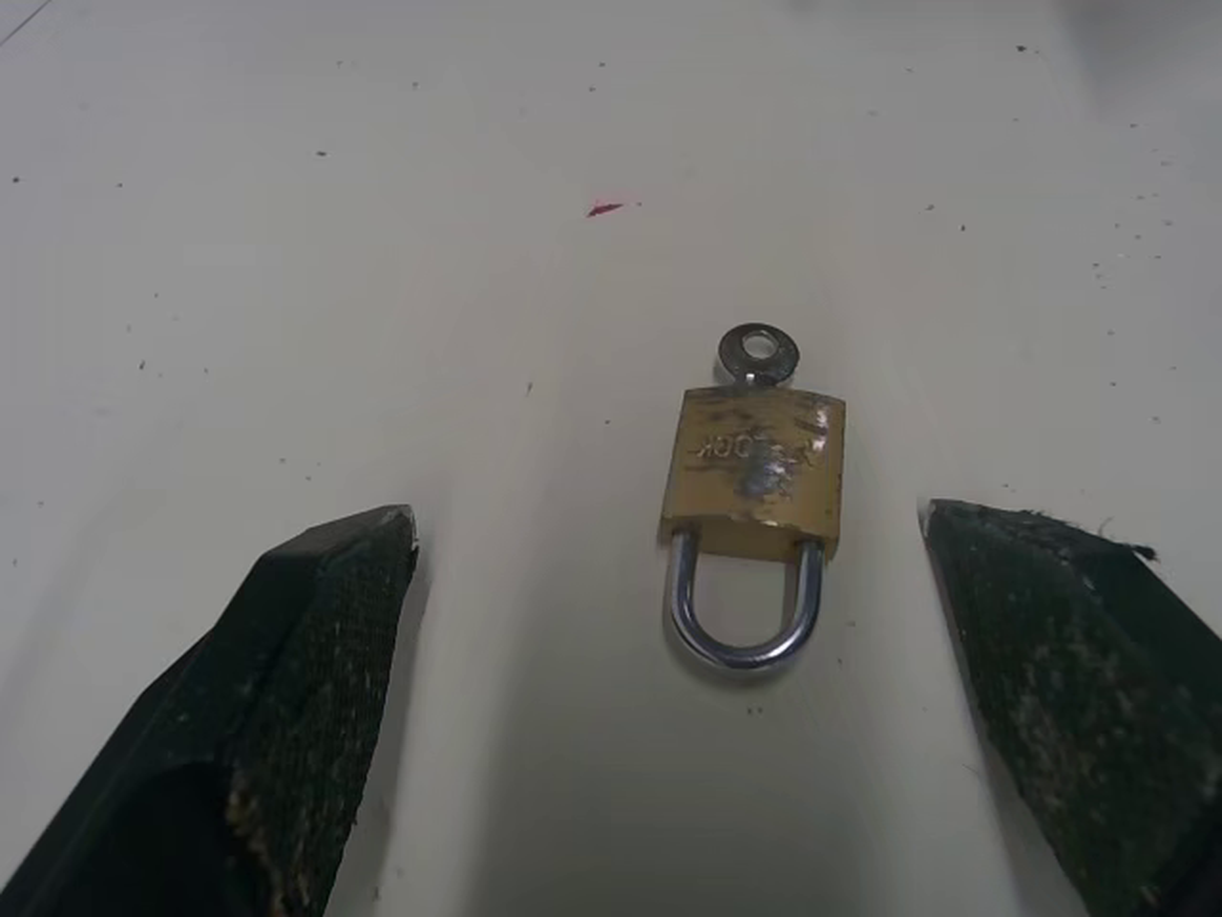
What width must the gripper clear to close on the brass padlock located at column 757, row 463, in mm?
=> 22
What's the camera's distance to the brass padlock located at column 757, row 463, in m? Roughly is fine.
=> 0.10
